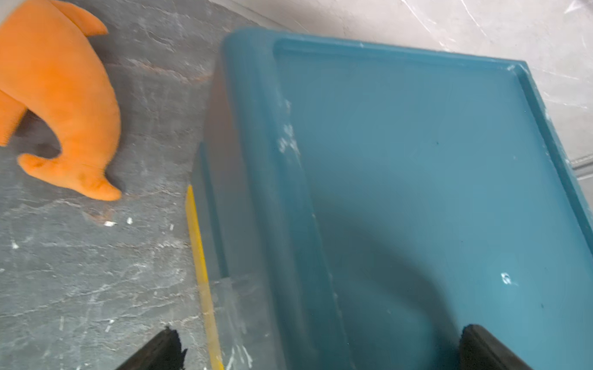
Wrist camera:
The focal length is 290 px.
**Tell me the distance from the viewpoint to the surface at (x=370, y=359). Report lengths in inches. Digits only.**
3.1

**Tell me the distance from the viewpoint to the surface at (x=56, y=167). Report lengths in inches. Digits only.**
9.4

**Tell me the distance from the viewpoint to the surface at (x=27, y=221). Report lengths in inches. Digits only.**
9.5

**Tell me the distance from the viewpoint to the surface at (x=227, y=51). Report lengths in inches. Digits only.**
3.7

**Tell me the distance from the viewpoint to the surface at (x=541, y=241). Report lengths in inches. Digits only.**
5.1

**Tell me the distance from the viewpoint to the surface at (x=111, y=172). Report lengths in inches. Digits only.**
10.7

